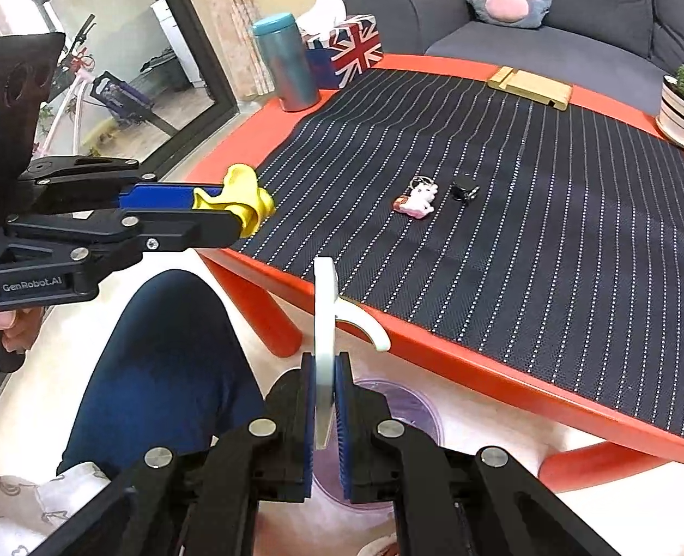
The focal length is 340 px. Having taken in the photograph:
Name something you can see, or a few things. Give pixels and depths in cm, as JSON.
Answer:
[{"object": "white hook", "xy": [325, 321], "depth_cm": 11.9}]

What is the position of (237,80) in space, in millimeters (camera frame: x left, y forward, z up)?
(502, 1396, 981)

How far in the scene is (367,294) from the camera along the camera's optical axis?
266mm

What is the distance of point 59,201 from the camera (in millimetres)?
126

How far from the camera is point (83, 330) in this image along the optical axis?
3.333ft

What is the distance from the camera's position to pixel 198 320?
1.048 ft

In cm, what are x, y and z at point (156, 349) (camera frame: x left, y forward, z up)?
(17.8, 28.3, -6.9)

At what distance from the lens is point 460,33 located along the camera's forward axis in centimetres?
69.4

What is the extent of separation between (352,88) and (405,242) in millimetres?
348

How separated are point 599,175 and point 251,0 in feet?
4.900

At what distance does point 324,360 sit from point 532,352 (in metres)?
0.173

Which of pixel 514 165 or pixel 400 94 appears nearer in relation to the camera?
pixel 514 165

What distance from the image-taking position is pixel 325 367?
11.4cm

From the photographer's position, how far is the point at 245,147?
0.451 m

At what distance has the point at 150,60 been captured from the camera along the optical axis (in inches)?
82.22

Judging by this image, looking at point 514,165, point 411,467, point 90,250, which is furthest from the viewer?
point 514,165

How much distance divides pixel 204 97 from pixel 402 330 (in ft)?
7.370

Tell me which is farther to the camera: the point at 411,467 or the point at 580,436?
the point at 580,436
